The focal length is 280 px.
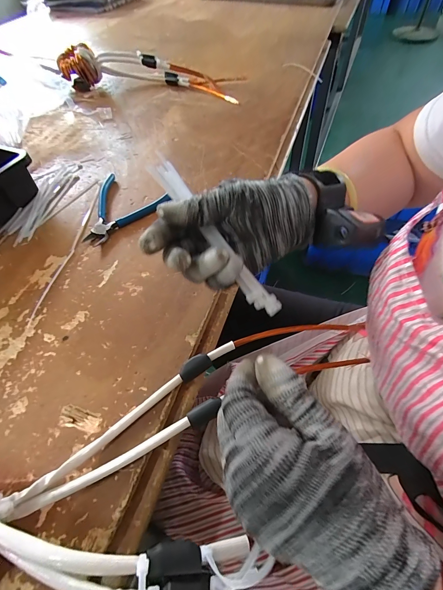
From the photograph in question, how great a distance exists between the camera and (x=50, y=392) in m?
0.271

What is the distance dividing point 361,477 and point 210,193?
0.676ft

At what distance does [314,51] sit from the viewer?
0.720m

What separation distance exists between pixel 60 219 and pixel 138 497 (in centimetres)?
37.3

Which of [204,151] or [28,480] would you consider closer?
[28,480]

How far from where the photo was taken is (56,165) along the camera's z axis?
0.484 meters

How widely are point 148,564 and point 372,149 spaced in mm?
405

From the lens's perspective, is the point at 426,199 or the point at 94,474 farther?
the point at 426,199

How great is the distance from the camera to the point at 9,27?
40.40 inches

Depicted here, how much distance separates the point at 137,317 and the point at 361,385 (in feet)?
0.823

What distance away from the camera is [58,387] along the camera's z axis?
27.3cm

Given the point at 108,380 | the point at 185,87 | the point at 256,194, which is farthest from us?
the point at 185,87

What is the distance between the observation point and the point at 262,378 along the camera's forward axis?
7.04 inches

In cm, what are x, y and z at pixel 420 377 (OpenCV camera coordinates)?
(12.8, 5.3, 18.2)

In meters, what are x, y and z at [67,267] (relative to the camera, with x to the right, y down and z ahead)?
(-0.197, -0.035, 0.361)

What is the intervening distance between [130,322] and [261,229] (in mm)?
176

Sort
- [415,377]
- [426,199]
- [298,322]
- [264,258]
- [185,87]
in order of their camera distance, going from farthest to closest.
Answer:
[185,87], [298,322], [426,199], [264,258], [415,377]

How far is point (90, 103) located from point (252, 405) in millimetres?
751

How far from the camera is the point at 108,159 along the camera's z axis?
49.5cm

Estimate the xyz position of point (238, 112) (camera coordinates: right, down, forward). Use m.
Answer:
(0.035, -0.365, 0.566)

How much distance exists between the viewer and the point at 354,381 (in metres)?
0.308

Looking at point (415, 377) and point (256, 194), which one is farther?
point (256, 194)

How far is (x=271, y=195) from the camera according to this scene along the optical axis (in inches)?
8.86
